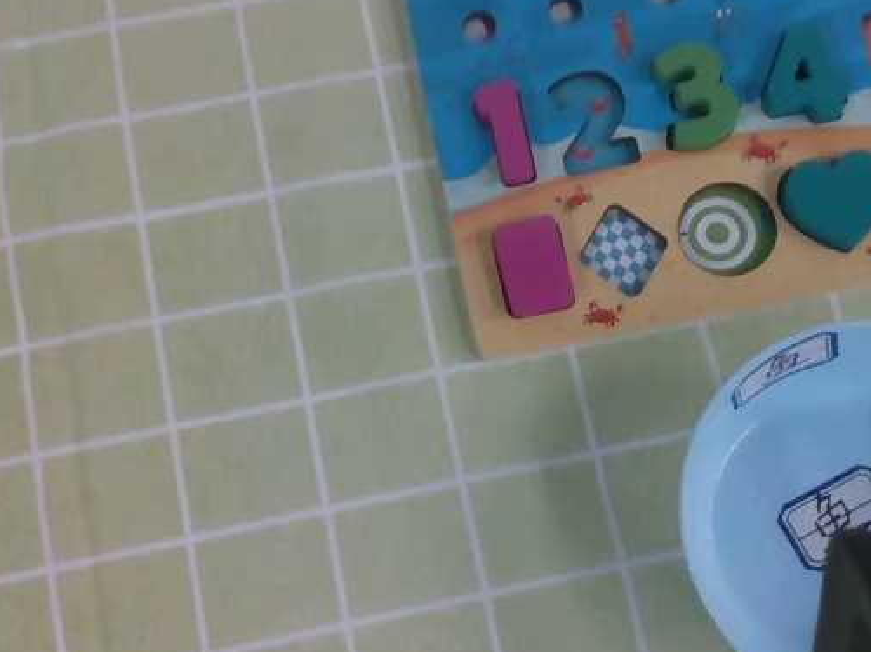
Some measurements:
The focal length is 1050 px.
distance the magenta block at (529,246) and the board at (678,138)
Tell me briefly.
Around 69 millimetres.
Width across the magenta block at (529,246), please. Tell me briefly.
Just about 24 millimetres.
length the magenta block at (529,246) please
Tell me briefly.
36 millimetres end to end.
